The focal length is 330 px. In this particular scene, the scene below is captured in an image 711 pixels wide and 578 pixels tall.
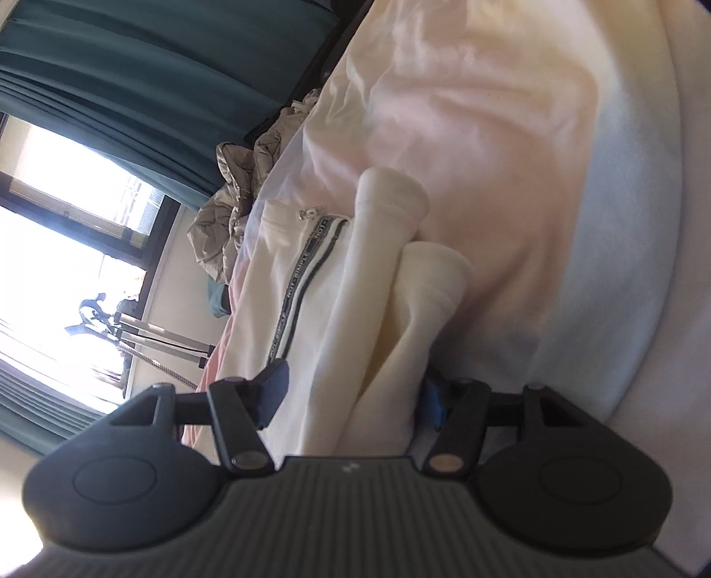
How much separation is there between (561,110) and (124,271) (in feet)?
6.088

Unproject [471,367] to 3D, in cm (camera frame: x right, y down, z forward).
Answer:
(5.3, 3.5, 13.3)

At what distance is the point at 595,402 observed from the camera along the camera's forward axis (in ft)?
0.262

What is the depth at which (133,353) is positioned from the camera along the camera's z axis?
1073mm

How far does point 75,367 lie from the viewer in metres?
1.412

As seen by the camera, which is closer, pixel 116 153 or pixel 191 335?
pixel 116 153

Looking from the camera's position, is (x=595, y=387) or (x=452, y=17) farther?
(x=452, y=17)

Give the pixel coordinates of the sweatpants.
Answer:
(337, 303)

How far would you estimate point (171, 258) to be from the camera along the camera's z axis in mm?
1375

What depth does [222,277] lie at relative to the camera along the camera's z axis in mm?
1101

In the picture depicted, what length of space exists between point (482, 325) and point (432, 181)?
98 mm

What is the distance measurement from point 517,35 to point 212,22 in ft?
4.993

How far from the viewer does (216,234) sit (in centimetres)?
110.1

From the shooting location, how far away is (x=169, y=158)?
1140 mm

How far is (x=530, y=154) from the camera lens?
0.132m

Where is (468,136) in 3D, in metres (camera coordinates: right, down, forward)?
(0.069, -0.087, 0.168)

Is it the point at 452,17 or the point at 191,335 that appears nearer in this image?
the point at 452,17

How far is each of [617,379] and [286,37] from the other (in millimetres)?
1650
